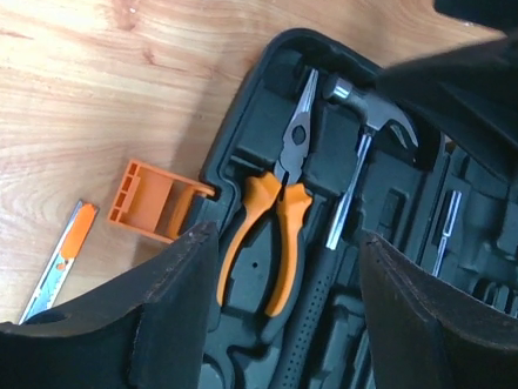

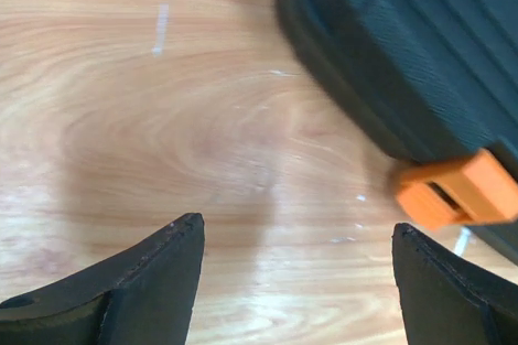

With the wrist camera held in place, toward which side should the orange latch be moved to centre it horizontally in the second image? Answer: left
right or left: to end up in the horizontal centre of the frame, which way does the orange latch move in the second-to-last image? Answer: right
